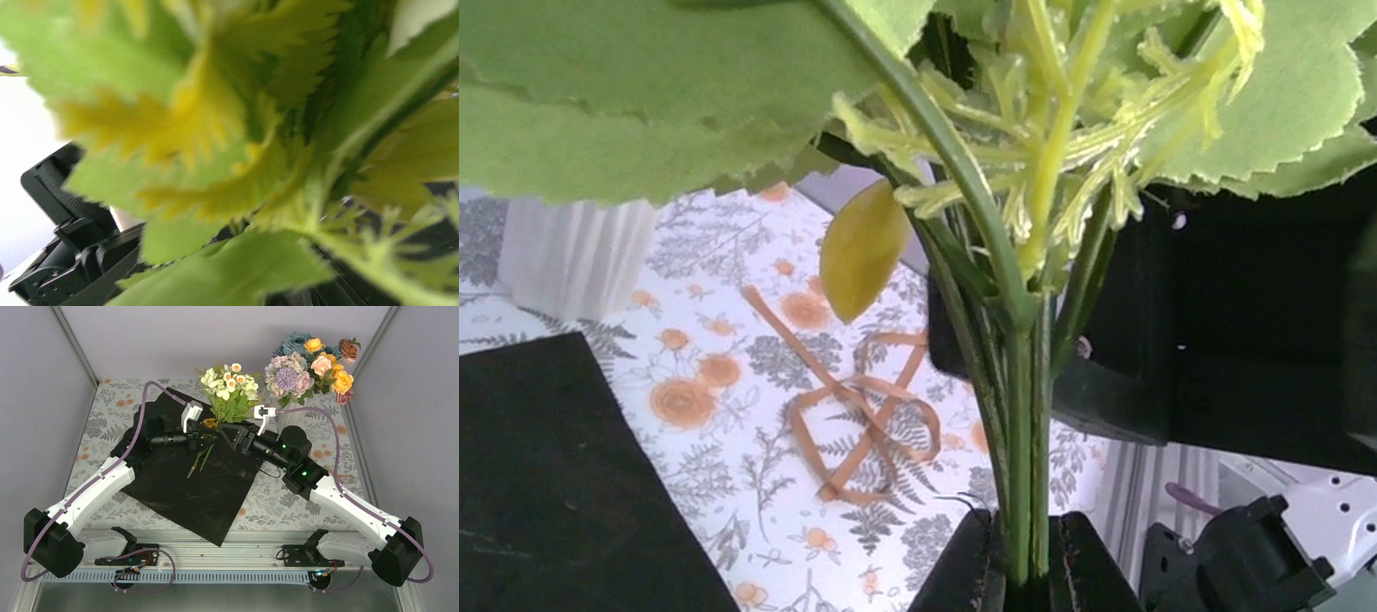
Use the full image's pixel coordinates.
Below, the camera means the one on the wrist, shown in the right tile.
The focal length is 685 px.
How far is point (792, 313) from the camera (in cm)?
57.6
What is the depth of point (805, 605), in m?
0.406
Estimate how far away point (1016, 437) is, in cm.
8.8
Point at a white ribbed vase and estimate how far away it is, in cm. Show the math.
Pixel: (573, 254)
Edges: (499, 258), (644, 262)
Size in the image = √((644 − 499)² + (262 − 258)²) = 145 px
Actual size ≈ 9.1 cm
Distance from the camera = focal length × actual size ÷ size in the image = 685 × 9.1 ÷ 145 = 43.0 cm
